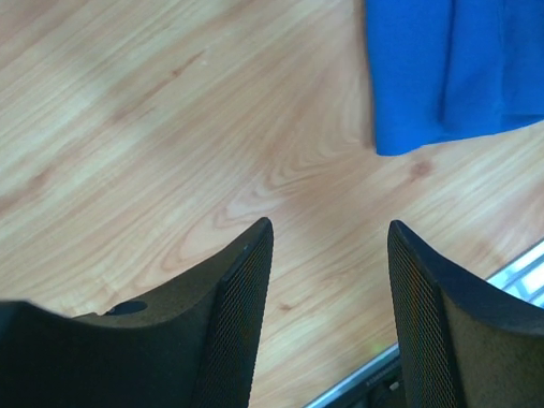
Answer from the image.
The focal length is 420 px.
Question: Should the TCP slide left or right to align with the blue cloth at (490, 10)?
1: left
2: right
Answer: 2

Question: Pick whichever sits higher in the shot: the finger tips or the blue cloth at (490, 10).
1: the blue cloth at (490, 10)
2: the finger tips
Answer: 1

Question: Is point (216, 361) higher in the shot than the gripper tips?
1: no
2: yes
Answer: 1

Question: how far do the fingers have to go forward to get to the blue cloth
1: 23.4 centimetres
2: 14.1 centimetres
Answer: 2

